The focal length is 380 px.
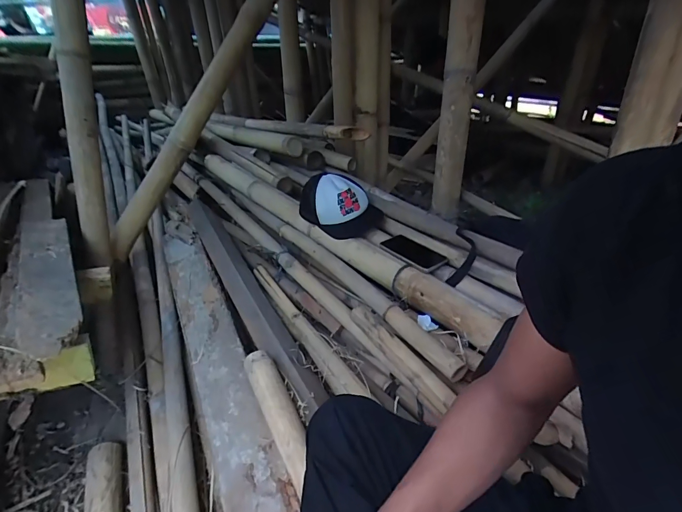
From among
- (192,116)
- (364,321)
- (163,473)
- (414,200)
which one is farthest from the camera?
(414,200)

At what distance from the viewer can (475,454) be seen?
1.209ft

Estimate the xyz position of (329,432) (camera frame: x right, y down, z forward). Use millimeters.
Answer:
(-15, 228, 489)

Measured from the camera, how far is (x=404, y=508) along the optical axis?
0.34m

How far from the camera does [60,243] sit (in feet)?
2.65

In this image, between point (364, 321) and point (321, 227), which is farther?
point (321, 227)

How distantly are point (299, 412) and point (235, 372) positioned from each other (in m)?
0.18

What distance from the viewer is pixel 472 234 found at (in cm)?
83.3

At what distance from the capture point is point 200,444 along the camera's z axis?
0.71 metres

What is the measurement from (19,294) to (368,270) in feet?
2.24

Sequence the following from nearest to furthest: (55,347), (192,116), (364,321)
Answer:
(55,347)
(364,321)
(192,116)

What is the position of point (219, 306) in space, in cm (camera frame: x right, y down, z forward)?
(-28.2, 11.8, 87.8)

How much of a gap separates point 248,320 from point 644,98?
87.5cm

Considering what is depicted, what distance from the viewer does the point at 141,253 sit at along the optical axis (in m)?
1.15

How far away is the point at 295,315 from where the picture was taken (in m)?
0.91

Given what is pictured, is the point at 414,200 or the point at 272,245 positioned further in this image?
the point at 414,200

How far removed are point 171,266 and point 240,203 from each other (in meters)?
0.41

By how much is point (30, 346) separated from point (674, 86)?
1.11 metres

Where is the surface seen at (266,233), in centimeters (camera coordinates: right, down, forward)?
(-22.9, -6.9, 116.3)

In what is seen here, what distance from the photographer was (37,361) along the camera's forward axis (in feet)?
1.73

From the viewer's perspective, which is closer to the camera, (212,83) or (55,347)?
(55,347)

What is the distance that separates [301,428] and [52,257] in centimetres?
60.7

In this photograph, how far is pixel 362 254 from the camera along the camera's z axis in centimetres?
94.1
